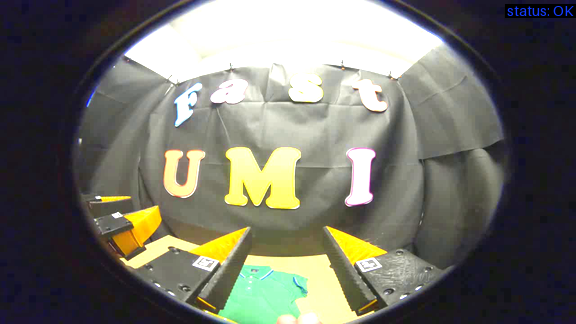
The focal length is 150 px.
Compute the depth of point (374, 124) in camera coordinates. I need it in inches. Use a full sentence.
As far as I can tell, point (374, 124) is 26.1 inches from the camera.
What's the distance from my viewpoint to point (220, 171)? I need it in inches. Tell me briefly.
Looking through the camera, point (220, 171) is about 25.4 inches away.
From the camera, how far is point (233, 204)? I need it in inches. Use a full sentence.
As far as I can tell, point (233, 204) is 24.3 inches from the camera.
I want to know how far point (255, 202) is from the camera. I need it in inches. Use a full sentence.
Relative to the camera, point (255, 202) sits at a depth of 24.3 inches.
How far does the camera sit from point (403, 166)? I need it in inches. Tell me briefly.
Point (403, 166) sits 23.3 inches from the camera.
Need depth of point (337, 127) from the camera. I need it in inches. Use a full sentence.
The estimated depth of point (337, 127) from the camera is 27.3 inches.
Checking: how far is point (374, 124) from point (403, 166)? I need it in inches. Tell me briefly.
Straight-line distance, point (374, 124) to point (403, 166): 12.1 inches.
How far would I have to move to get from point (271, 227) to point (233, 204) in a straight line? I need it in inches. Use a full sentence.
A string stretched from point (271, 227) to point (233, 204) would measure 8.5 inches.
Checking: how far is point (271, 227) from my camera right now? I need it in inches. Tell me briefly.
Point (271, 227) appears at a camera distance of 23.8 inches.
